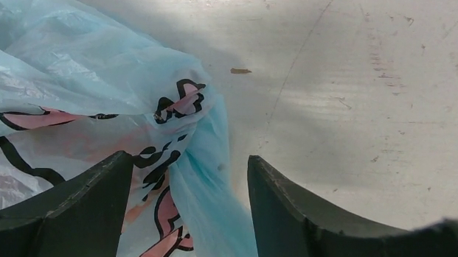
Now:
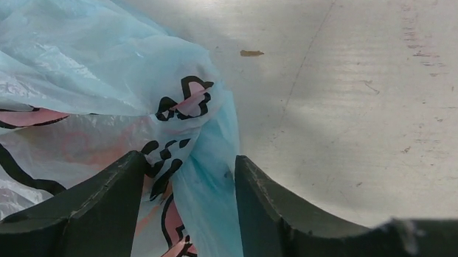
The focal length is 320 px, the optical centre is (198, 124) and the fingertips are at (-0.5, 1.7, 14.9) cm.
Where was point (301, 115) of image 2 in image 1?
[283, 127]
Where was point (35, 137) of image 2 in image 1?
[40, 135]
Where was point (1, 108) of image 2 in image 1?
[17, 111]
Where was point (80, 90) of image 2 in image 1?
[88, 92]
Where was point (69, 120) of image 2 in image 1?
[74, 124]
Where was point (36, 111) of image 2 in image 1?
[47, 114]
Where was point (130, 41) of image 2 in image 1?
[131, 51]
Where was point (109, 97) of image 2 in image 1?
[114, 98]
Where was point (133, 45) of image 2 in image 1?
[134, 54]
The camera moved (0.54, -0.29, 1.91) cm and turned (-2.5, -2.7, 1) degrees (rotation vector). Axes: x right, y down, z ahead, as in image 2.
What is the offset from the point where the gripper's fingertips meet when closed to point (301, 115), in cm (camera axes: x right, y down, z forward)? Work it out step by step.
Same point in image 1: (283, 127)
Lens distortion: small
Corrected for the turn = (283, 127) rotated by (2.5, 2.7, -1) degrees = (299, 111)
Shift in y = 111 − 115 = -4 px, too small to triangulate
Estimated depth ≈ 18.3 cm
Right of the camera = (x − centre x) × depth / focal length = (301 − 198) × 18.3 / 320 = 5.9 cm
Down from the camera = (y − centre y) × depth / focal length = (115 − 124) × 18.3 / 320 = -0.5 cm
Offset = (right, down, depth) − fingertips = (5.9, -0.5, 18.3) − (-0.5, 1.7, 14.9) = (6.4, -2.2, 3.4) cm
If I closed now, would that point be between the fingertips? no
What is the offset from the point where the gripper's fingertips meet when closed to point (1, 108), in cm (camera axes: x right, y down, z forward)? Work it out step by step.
Same point in image 1: (17, 111)
Lens distortion: small
Corrected for the turn = (17, 111) rotated by (2.5, 2.7, -1) degrees = (36, 100)
Shift in x = 36 − 1 = 35 px
Pixels from centre = 36 − 198 = -162 px
Depth = (focal length × move right − pixels from centre × move ahead) / shift = (320 × 0.54 − (-162) × 1.91) / 35 = (172.8 − (-309.42)) / 35 = 482.22 / 35 = 13.8 cm
Right of the camera = (x − centre x) × depth / focal length = (1 − 198) × 13.8 / 320 = -8.5 cm
Down from the camera = (y − centre y) × depth / focal length = (108 − 124) × 13.8 / 320 = -0.7 cm
Offset = (right, down, depth) − fingertips = (-8.5, -0.7, 13.8) − (-0.5, 1.7, 14.9) = (-8.0, -2.4, -1.1) cm
If I closed now, would that point be between the fingertips? no
